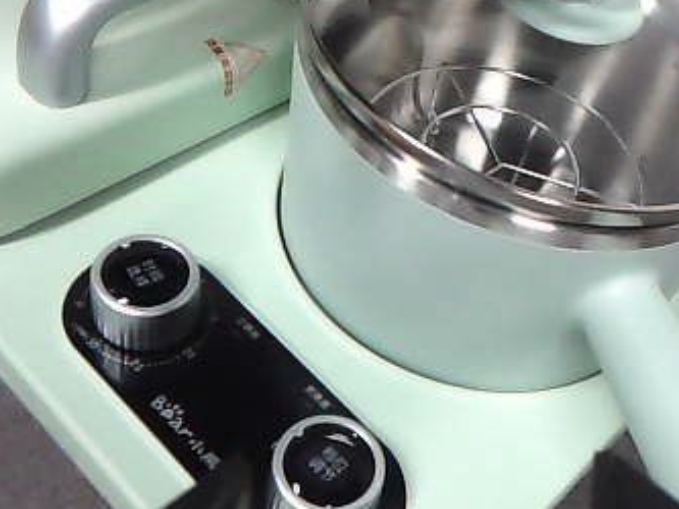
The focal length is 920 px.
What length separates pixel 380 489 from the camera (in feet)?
0.87

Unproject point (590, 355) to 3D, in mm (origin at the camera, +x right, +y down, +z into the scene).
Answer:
(82, 33, 295)

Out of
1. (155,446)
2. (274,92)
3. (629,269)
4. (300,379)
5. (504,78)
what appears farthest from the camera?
(274,92)

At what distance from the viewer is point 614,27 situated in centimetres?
26.7

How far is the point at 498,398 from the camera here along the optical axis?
309 mm

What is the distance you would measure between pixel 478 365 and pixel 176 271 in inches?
4.00

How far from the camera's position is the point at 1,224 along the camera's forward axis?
0.31 metres

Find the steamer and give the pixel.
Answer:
(502,143)

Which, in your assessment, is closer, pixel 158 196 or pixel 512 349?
pixel 512 349

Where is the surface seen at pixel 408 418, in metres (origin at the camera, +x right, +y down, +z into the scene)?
(0.023, 0.054, 0.300)

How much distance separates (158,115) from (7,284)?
77 mm

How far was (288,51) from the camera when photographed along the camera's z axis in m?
0.36

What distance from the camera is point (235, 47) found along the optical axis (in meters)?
0.35

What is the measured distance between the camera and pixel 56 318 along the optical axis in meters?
0.30

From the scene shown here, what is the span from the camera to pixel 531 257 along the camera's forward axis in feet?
0.82

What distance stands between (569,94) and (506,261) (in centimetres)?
10.1

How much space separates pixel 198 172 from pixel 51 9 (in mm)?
79

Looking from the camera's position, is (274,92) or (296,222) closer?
(296,222)
